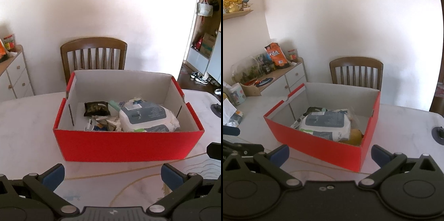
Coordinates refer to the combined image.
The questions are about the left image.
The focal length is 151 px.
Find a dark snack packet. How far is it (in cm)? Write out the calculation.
Location: (96, 109)
Edge pixels: (84, 109), (108, 108)
Apparent size = √((108 − 84)² + (109 − 108)²) = 24 px
Physical size ≈ 6.2 cm
Distance from the camera = focal length × physical size ÷ apparent size = 151 × 6.2 ÷ 24 = 39.0 cm
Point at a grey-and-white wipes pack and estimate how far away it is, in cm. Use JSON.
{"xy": [146, 117], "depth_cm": 28.7}
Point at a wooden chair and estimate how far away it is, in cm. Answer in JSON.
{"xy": [93, 44], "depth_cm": 90.3}
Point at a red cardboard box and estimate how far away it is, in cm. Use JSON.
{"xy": [128, 145], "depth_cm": 26.5}
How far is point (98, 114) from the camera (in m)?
0.393
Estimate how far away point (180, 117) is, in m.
0.345
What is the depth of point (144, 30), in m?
0.893
